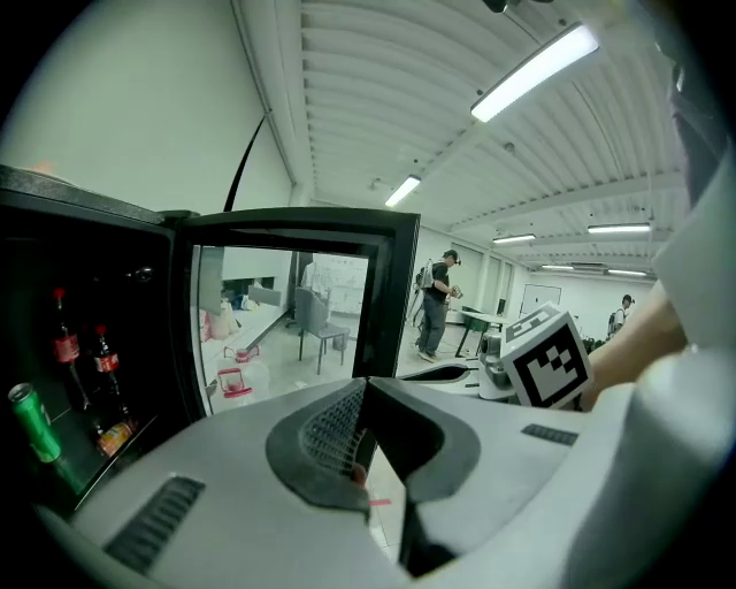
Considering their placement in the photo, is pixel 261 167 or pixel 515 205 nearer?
pixel 261 167

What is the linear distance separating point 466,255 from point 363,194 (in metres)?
3.223

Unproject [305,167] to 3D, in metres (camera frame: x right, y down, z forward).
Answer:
(-1.036, -2.147, 2.490)

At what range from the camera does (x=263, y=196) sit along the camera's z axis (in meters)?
1.820

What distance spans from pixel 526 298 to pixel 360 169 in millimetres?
5509

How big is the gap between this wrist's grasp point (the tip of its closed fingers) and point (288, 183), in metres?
3.369

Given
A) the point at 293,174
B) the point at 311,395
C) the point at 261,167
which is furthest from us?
the point at 293,174

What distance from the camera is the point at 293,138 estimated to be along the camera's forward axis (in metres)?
1.678

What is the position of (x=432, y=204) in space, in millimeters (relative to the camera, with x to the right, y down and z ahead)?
(1506, -2019, 3539)

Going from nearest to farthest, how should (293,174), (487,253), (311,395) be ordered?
(311,395)
(293,174)
(487,253)

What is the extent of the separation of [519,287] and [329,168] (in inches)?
233.90

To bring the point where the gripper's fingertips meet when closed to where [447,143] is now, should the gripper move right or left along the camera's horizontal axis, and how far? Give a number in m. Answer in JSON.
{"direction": "right", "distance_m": 1.039}

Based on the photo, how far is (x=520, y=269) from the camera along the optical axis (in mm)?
4280

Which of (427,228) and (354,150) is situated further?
(427,228)

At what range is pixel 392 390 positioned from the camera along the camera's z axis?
85 mm

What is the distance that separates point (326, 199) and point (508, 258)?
212.58 inches

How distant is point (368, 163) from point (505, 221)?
10.914 feet

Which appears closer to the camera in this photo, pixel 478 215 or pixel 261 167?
pixel 261 167

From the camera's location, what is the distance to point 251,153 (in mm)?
1244

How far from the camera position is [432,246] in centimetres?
461.2

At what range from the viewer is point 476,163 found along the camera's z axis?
6.287 feet

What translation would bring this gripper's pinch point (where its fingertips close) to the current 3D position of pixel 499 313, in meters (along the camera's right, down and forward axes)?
(3.967, 0.549, 4.320)

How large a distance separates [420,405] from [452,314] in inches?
191.30

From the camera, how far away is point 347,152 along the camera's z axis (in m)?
2.264

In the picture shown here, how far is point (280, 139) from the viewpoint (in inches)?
63.79

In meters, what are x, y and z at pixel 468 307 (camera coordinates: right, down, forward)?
(2.892, 0.408, 4.497)

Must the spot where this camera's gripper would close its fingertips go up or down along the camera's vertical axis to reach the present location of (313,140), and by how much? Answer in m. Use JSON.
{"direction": "up", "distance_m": 2.302}
